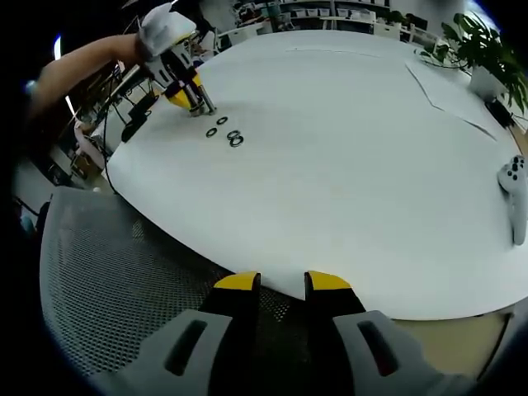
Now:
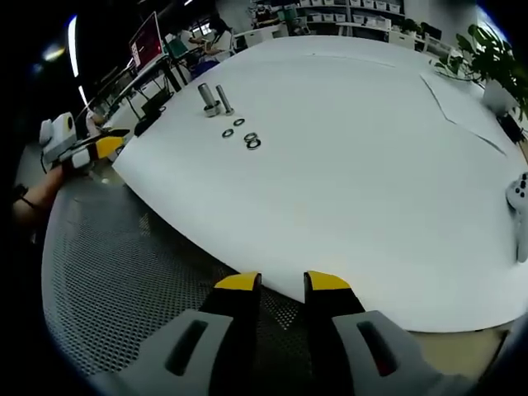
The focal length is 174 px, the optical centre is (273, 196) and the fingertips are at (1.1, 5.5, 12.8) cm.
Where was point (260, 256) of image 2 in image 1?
[254, 255]
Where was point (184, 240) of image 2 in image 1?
[177, 244]
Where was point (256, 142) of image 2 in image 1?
[238, 139]
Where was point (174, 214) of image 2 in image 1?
[165, 218]
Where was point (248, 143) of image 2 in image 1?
[231, 140]
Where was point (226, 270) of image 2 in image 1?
[222, 271]
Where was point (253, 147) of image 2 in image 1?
[235, 144]
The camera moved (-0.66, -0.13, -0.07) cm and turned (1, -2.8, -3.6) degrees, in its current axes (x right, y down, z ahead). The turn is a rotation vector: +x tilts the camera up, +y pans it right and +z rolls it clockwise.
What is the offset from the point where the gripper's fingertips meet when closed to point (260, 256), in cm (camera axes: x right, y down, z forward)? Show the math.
Match in image 1: (254, 255)
Lens distortion: small
With the camera's turn undone = (254, 255) rotated by (-1, 2.8, 3.6) degrees = (259, 257)
Disparity in x = 259 − 260 = -1 px, too small to triangulate
Depth ≈ 14.1 cm
Right of the camera = (x − centre x) × depth / focal length = (260 − 273) × 14.1 / 174 = -1.1 cm
Down from the camera = (y − centre y) × depth / focal length = (256 − 196) × 14.1 / 174 = 4.9 cm
Offset = (right, down, depth) − fingertips = (-1.1, 4.9, 14.1) − (1.1, 5.5, 12.8) = (-2.2, -0.6, 1.3) cm
Between the fingers? maybe
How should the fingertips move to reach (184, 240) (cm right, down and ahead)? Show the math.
Match in image 1: (177, 244)
Lens distortion: too large to triangulate
Depth ≈ 16.9 cm
Right of the camera ≈ -9.8 cm
Down from the camera ≈ 4.8 cm
Offset = (right, down, depth) − fingertips = (-9.8, 4.8, 16.9) − (1.1, 5.5, 12.8) = (-10.9, -0.7, 4.1) cm
Between the fingers? no
